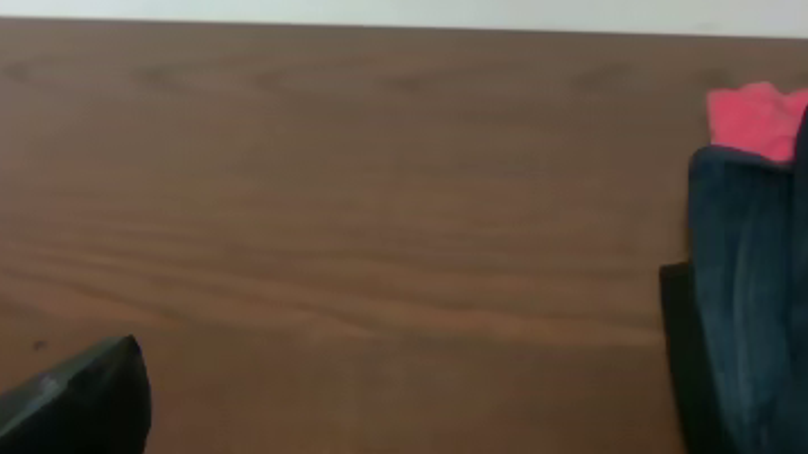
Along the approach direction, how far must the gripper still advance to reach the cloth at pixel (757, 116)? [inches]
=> 12.8in
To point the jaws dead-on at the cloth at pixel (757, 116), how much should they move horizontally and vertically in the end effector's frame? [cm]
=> Right 14.9cm, down 10.3cm
